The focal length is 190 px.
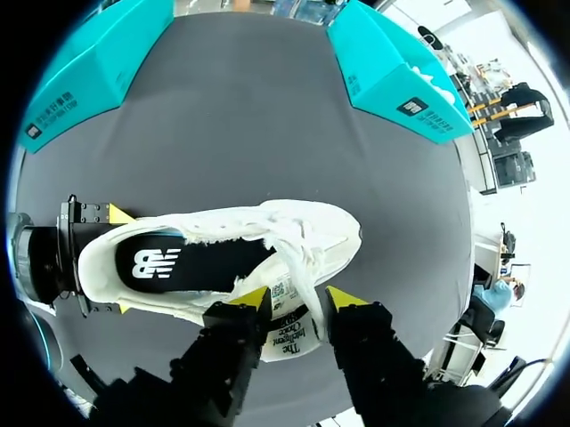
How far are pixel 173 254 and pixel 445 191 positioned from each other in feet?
2.002

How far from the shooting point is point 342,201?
0.267 metres

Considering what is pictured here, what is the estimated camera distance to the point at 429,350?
0.375m

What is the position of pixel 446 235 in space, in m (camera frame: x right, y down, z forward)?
(0.406, 0.045, 0.397)

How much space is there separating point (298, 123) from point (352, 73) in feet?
0.560

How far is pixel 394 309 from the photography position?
301mm

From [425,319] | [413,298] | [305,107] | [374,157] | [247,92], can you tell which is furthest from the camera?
[425,319]

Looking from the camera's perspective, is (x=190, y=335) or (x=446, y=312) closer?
(x=190, y=335)

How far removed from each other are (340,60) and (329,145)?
9.11 inches

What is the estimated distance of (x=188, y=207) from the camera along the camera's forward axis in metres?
0.190

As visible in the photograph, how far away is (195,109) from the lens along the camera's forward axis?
194 millimetres

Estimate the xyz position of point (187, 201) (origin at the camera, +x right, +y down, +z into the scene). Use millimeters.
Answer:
(-130, -20, 190)

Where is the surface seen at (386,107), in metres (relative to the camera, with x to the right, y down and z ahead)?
(0.168, -0.215, 0.284)

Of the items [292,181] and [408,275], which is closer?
[292,181]

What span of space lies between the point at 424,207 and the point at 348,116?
0.256 meters

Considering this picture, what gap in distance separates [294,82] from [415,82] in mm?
203

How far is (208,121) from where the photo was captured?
0.660 feet

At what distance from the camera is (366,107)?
0.291 m

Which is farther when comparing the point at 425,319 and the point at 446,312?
the point at 446,312

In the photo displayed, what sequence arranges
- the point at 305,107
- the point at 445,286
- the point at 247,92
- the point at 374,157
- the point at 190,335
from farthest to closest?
the point at 445,286 → the point at 374,157 → the point at 305,107 → the point at 247,92 → the point at 190,335

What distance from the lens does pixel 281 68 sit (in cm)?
24.5

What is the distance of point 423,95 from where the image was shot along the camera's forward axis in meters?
0.226

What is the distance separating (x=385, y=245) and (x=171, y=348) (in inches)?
14.52
